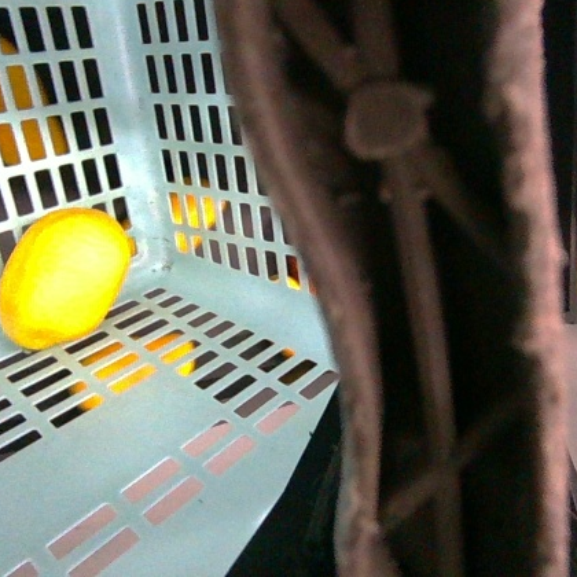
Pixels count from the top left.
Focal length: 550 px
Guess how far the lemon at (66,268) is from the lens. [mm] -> approximately 290 millimeters
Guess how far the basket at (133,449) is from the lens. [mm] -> approximately 243 millimeters
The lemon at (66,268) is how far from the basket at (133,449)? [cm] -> approximately 10.7 centimeters
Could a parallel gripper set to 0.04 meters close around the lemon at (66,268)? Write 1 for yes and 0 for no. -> 0
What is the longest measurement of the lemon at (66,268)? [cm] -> approximately 8.3 centimeters
